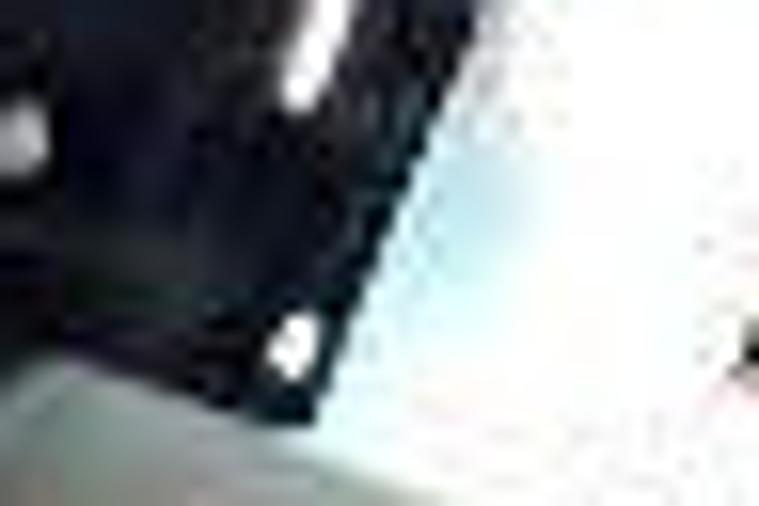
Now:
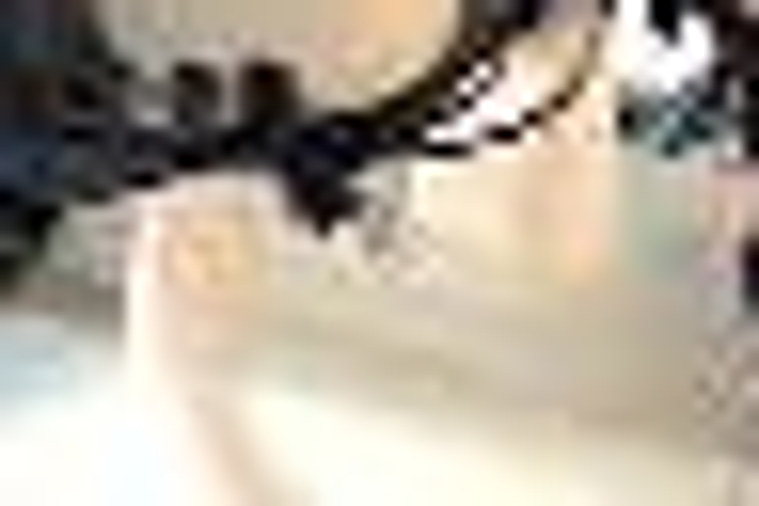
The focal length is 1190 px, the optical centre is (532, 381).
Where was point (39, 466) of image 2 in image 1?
out of view
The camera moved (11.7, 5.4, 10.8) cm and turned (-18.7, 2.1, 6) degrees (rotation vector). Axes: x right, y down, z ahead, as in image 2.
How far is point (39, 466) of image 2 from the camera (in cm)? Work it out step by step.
Same point in image 1: out of view, so can't triangulate
Depth by eye ≈ 253.8 cm
